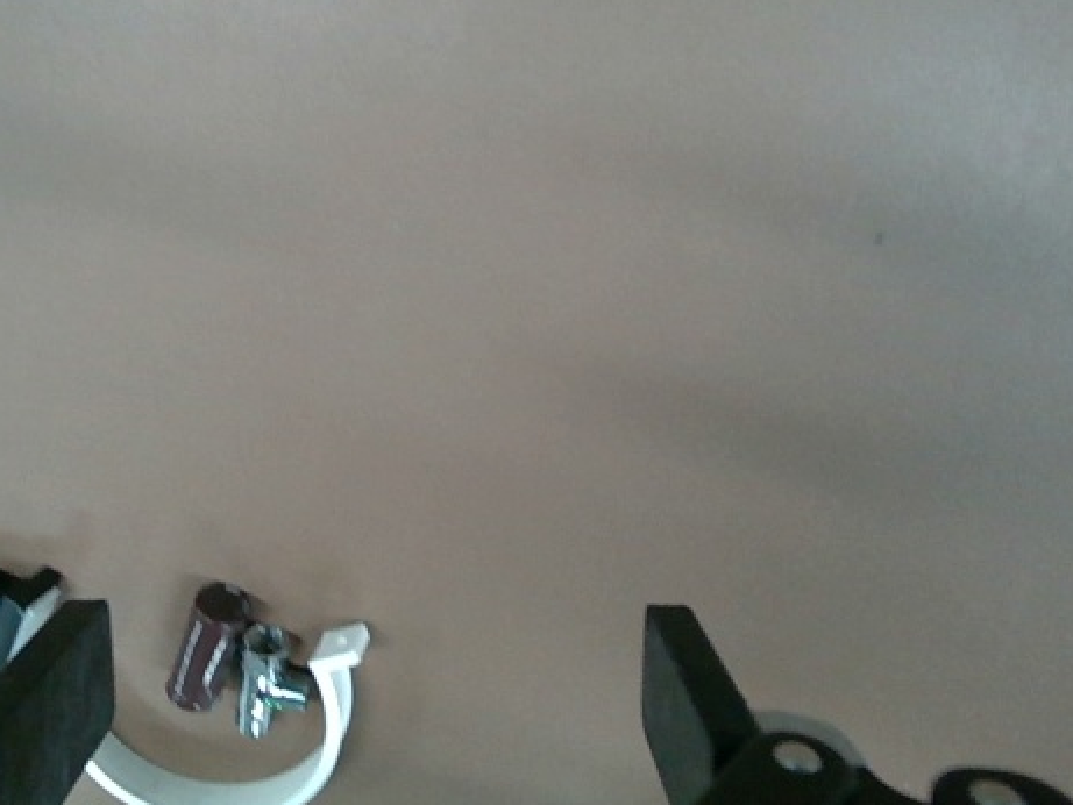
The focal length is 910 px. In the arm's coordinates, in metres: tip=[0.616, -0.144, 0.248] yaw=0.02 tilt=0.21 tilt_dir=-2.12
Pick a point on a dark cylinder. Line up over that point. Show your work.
Dark cylinder: at (205, 664)
Where the gripper would land: (472, 306)
Offset right in the picture ≈ -0.135 m
Offset up in the picture ≈ -0.183 m
Picture right, in the arm's axes = (cos(yaw), sin(yaw)) = (cos(0.02), sin(0.02)) = (1.000, 0.020)
Picture up, in the arm's axes = (-sin(yaw), cos(yaw)) = (-0.020, 1.000)
Move = offset right × picture right + offset up × picture up = -0.135 × (1.000, 0.020) + (-0.183) × (-0.020, 1.000) = (-0.131, -0.186) m
Target = tip + move = (0.616, -0.144) + (-0.131, -0.186) = (0.485, -0.330) m
Distance to move = √((-0.131)² + (-0.186)²) = 0.228 m
Lined up before the move (within 0.02 m)? 0.228 ≥ 0.02, so no
